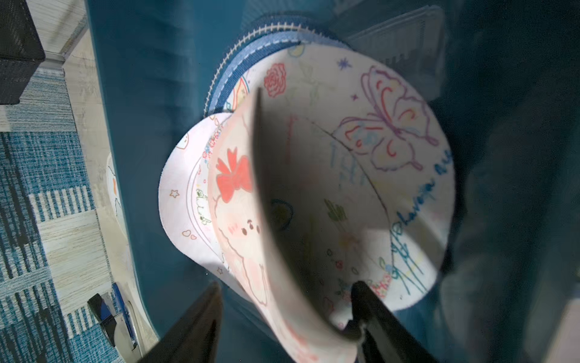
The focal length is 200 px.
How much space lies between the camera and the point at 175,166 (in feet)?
0.67

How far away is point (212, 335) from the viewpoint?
0.09 metres

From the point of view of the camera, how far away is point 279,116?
14.1cm

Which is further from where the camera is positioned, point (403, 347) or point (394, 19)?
point (394, 19)

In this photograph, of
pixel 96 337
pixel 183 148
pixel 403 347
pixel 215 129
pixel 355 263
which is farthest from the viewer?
pixel 96 337

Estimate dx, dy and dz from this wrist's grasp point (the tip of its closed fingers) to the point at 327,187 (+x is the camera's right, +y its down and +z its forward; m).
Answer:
(0.026, -0.046, 0.036)

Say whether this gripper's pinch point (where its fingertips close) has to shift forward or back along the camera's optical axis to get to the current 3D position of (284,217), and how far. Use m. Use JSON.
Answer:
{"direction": "forward", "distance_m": 0.055}

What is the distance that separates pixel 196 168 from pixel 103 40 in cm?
11.4

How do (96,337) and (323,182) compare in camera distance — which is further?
(96,337)

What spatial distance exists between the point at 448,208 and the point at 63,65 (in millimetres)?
769

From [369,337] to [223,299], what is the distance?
0.20 meters

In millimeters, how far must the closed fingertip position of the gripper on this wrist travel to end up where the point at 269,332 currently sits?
132

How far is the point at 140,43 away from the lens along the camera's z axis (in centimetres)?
17.5

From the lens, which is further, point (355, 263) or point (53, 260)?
point (53, 260)

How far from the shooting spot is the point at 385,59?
4.28 inches

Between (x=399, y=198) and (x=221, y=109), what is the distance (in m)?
0.15

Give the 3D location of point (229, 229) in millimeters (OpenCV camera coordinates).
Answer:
(-50, 40, 179)

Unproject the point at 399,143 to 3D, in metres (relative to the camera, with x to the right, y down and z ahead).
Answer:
(0.058, -0.018, 0.104)

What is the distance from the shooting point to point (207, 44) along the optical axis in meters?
0.18

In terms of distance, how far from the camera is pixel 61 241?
1.831 feet

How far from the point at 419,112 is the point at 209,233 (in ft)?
0.68

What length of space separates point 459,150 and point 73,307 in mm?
924

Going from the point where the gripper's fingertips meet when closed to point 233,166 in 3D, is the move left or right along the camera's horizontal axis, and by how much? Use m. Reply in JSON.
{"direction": "left", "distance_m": 0.042}

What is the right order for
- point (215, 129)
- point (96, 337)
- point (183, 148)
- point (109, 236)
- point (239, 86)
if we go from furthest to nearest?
point (96, 337), point (109, 236), point (183, 148), point (215, 129), point (239, 86)

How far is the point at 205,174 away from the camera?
0.20 m

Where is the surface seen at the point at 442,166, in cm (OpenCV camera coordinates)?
(7.1, -0.6, 9.2)

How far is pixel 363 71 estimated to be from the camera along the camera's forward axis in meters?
0.11
